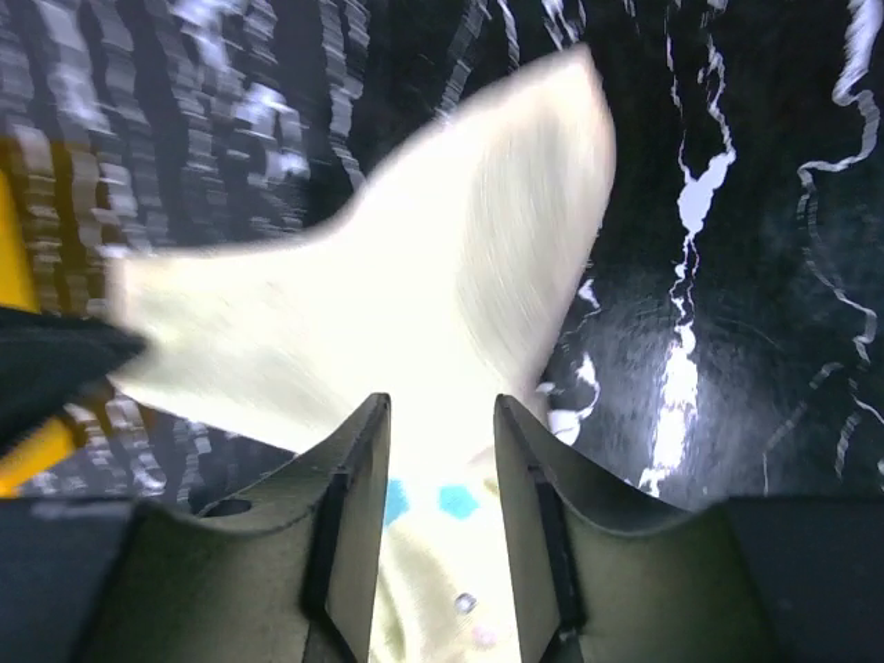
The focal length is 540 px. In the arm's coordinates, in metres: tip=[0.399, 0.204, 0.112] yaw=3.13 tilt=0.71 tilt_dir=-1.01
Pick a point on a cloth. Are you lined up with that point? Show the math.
Cloth: at (428, 296)
Going straight down, the gripper lands at: (530, 330)
Gap right in the picture ≈ -0.042 m
Gap up in the picture ≈ 0.013 m
Picture right, in the arm's axes = (cos(yaw), sin(yaw)) = (cos(3.13), sin(3.13)) = (-1.000, 0.012)
Picture up, in the arm's axes = (-sin(yaw), cos(yaw)) = (-0.012, -1.000)
Move = gap right × picture right + gap up × picture up = -0.042 × (-1.000, 0.012) + 0.013 × (-0.012, -1.000) = (0.042, -0.014) m
Target = tip + move = (0.399, 0.204) + (0.042, -0.014) = (0.441, 0.190) m
Distance to move = √(0.042² + (-0.014)²) = 0.044 m
Lined up (within 0.02 m)? 0.044 ≥ 0.02, so no
